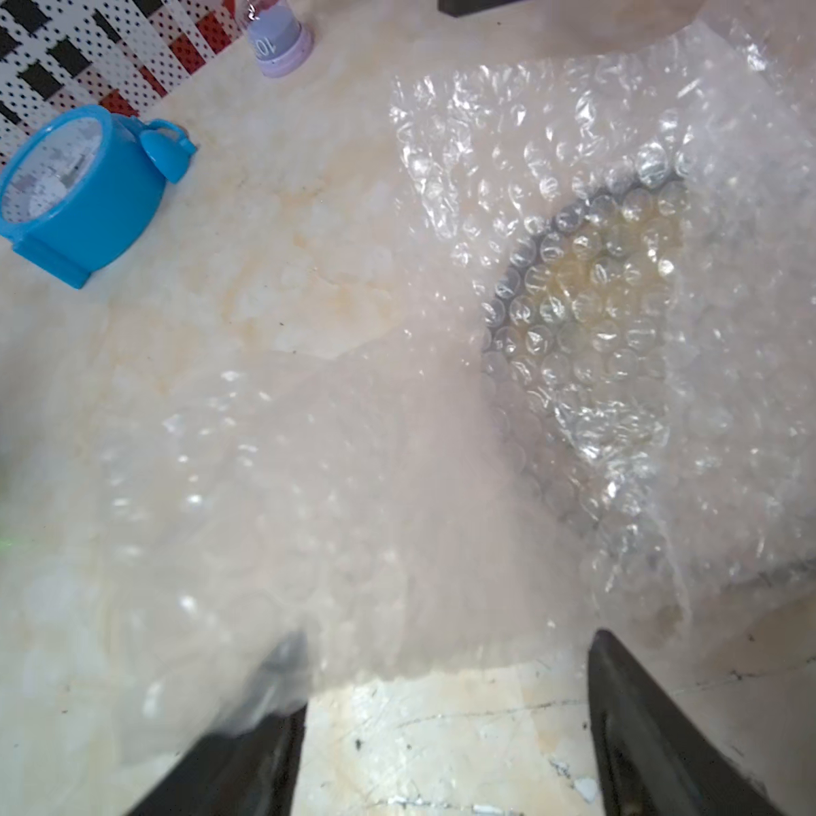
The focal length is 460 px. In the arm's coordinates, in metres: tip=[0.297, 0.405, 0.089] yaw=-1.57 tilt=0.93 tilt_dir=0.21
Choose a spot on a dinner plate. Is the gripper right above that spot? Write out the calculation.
Dinner plate: pixel (583, 283)
Spot straight below the gripper: (498, 651)
Error right in the picture ~ 0.044 m
Error up in the picture ~ 0.132 m
Picture right, in the arm's axes = (cos(yaw), sin(yaw)) = (cos(-1.57), sin(-1.57)) = (0.001, -1.000)
Picture up, in the arm's axes = (-sin(yaw), cos(yaw)) = (1.000, 0.001)
Move = error right * picture right + error up * picture up = 0.044 * (0.001, -1.000) + 0.132 * (1.000, 0.001) = (0.132, -0.044) m
Goal = tip + move = (0.297, 0.405) + (0.132, -0.044) = (0.429, 0.361) m
Distance to move = sqrt(0.132**2 + (-0.044)**2) = 0.139 m
Lined up (within 0.02 m)? 0.139 >= 0.02, so no
